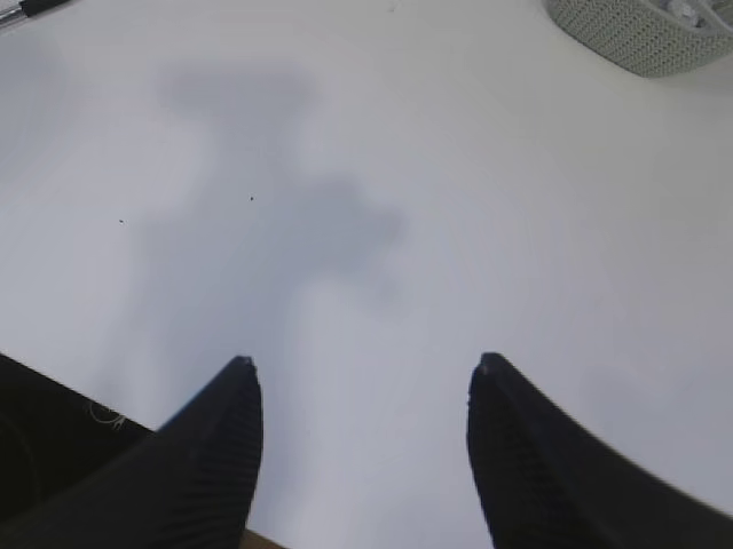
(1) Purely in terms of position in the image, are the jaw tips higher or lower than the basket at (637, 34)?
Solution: In the image, the jaw tips appear lower than the basket at (637, 34).
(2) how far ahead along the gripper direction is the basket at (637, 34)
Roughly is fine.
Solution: 13 in from the fingertips.
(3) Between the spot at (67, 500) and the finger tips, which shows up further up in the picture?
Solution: In the picture, the finger tips appear further up.
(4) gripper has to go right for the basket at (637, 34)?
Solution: yes
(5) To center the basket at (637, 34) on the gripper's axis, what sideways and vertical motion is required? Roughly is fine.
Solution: It's 8 in to the right and 2 in up in the gripper's frame.
